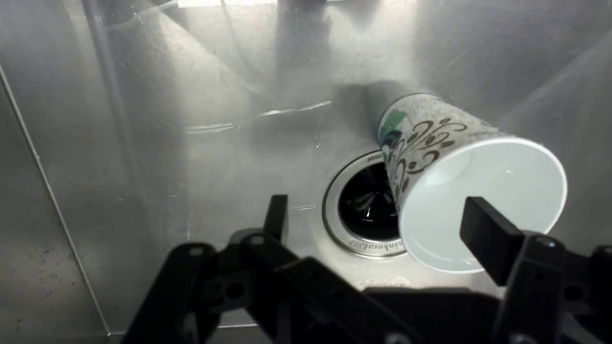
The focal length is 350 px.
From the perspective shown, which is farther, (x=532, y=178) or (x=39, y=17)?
(x=39, y=17)

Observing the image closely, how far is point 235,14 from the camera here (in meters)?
0.233

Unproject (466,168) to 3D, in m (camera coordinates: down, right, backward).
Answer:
(-0.003, 0.107, -0.239)

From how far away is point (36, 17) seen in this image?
0.226 meters

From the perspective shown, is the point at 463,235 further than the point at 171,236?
No

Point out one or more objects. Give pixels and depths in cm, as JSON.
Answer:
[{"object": "round metal-rimmed drain", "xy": [365, 205], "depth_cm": 31.9}, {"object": "white patterned paper cup", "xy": [471, 184], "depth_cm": 23.4}]

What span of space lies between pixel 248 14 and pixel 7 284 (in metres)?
0.244

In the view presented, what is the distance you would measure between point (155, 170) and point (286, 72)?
0.430 feet

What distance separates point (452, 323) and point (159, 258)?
0.296 m

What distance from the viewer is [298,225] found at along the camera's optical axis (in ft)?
1.040

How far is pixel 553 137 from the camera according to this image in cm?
29.2

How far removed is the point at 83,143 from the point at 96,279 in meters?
0.139

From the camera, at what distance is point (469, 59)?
25.7 centimetres

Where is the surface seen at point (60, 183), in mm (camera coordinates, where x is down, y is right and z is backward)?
(8, -197, -280)

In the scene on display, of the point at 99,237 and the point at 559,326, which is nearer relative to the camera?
the point at 559,326

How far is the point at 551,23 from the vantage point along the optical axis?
0.248m

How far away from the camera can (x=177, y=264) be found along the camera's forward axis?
103mm

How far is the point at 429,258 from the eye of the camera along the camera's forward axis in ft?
0.650
